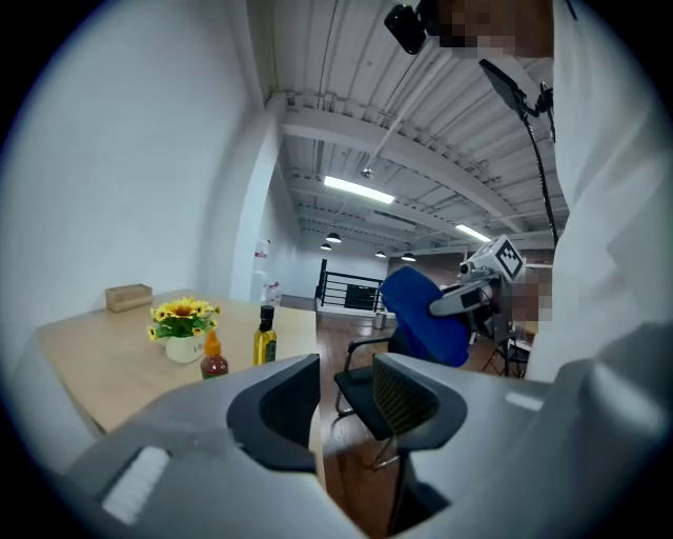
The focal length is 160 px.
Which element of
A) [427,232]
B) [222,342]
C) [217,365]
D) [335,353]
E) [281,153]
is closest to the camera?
[217,365]

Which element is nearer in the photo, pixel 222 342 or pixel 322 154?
pixel 222 342

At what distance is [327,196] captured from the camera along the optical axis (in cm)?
336.4

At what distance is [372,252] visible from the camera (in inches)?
194.73

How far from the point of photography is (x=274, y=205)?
9.369 ft

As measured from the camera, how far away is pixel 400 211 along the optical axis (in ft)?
12.059

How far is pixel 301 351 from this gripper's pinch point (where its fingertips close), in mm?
516

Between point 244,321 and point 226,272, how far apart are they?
0.798 m

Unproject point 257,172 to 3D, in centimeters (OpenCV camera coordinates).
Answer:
(-81.0, -98.0, 131.5)

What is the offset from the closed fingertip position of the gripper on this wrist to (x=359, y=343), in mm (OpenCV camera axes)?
(119, 411, 850)

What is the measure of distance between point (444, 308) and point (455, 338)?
0.152 feet

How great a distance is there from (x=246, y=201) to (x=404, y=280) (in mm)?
1562

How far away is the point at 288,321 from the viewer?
0.811 m

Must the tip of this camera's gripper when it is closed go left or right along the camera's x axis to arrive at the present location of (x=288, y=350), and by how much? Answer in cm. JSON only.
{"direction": "left", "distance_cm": 19.3}

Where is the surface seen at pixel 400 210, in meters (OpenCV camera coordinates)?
(1.519, -1.530, 3.674)

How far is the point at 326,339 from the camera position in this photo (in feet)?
7.382

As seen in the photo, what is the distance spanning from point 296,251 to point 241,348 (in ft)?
14.469

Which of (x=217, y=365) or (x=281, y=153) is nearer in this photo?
(x=217, y=365)

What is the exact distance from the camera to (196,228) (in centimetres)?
95.0

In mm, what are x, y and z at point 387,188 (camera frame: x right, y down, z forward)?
(1040, -1776, 3120)

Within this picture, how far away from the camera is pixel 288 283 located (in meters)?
4.665

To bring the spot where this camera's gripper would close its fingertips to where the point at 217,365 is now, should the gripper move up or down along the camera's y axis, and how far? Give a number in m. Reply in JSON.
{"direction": "down", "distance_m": 0.117}

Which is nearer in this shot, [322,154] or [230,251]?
[230,251]

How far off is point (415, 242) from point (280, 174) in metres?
4.233

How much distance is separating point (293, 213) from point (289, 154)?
2.126 meters

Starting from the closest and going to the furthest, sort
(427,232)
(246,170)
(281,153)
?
(246,170)
(281,153)
(427,232)

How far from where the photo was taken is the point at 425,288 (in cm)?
21.2
